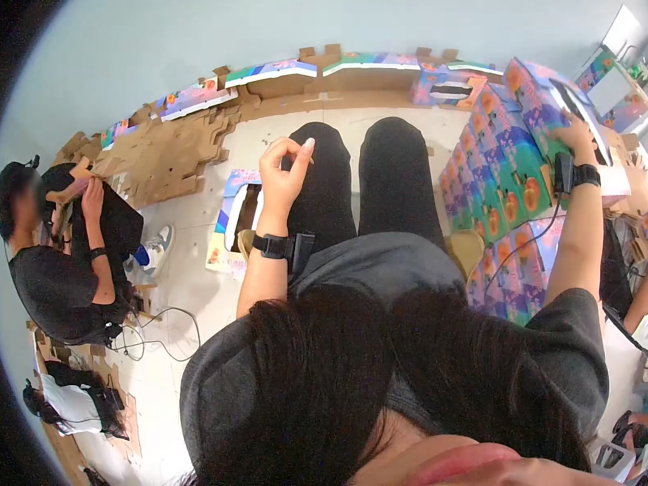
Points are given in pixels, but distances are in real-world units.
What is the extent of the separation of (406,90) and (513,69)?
0.866 metres

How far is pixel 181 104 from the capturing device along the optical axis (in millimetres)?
1175

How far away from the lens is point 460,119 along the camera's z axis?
110.9cm

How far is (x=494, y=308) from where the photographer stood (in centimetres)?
62.8

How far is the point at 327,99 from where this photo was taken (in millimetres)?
1241

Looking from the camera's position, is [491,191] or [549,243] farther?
[491,191]

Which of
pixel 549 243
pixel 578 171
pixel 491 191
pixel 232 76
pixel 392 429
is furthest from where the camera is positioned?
pixel 232 76

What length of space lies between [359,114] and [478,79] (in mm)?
696

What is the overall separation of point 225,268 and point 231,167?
0.604 meters

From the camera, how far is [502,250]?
1.917 feet

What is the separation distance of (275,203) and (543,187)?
1.795 ft

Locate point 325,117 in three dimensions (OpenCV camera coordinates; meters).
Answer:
(-0.008, -0.672, 1.216)

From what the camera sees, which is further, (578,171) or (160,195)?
(160,195)

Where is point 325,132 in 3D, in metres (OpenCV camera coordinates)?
(-0.003, -0.221, 0.466)

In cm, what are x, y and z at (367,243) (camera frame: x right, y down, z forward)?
(7.9, 0.1, 44.3)

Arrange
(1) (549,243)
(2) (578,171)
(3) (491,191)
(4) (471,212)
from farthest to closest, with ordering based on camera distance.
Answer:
(4) (471,212) > (3) (491,191) > (1) (549,243) > (2) (578,171)

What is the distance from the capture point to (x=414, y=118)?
117.6 cm

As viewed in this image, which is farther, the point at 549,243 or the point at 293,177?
the point at 549,243

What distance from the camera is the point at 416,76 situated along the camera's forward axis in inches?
38.84

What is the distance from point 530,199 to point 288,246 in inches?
21.78

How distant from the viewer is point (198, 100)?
115.7 cm

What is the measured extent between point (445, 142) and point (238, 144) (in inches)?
43.90

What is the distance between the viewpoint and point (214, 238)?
2.702 ft
